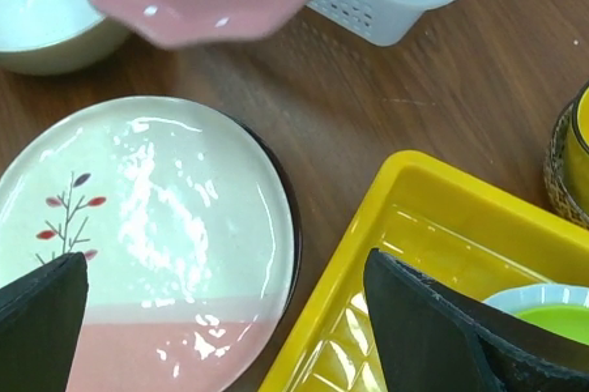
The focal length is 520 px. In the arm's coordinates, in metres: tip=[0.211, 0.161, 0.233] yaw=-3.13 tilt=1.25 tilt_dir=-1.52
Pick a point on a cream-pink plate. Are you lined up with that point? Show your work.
Cream-pink plate: pixel (140, 252)
Where the gripper would land if lowered vertically: (252, 329)
Gap right in the image ≈ -0.070 m
Gap up in the image ≈ 0.048 m
Image right, in the arm's axes = (cos(yaw), sin(yaw)) = (cos(-3.13), sin(-3.13)) = (-1.000, -0.012)
Image up, in the arm's axes = (-sin(yaw), cos(yaw)) = (0.012, -1.000)
Move = gap right × image right + gap up × image up = -0.070 × (-1.000, -0.012) + 0.048 × (0.012, -1.000) = (0.071, -0.047) m
Goal = tip + move = (0.211, 0.161) + (0.071, -0.047) = (0.282, 0.114) m
Length of the move = √(0.071² + (-0.047)²) = 0.085 m
Lined up (within 0.02 m)? 0.085 ≥ 0.02, so no
